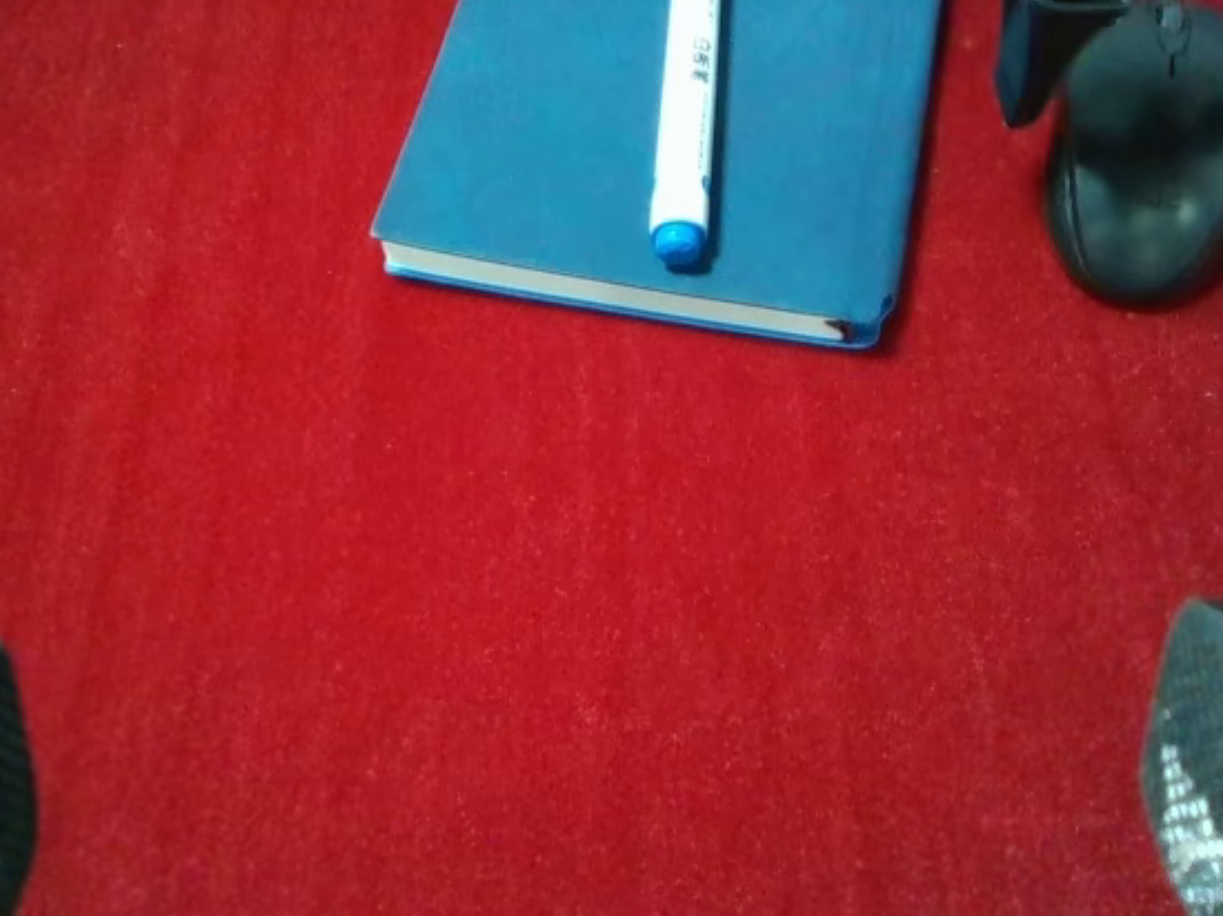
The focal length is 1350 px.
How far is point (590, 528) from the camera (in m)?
0.37
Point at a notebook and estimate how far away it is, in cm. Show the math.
Pixel: (523, 176)
Edges: (445, 33), (925, 103)
Span in the image = √((925 − 445)² + (103 − 33)²) = 485 px
Physical span ≈ 15.4 cm
Depth = focal length × physical span ÷ span in the image = 1350 × 15.4 ÷ 485 = 42.9 cm
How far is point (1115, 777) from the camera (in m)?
0.33
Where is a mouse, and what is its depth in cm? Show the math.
Pixel: (1139, 158)
Edges: (1138, 1), (1138, 305)
Span in the image = 305 − 1 = 304 px
Physical span ≈ 9.5 cm
Depth = focal length × physical span ÷ span in the image = 1350 × 9.5 ÷ 304 = 42.2 cm
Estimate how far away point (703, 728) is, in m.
0.34
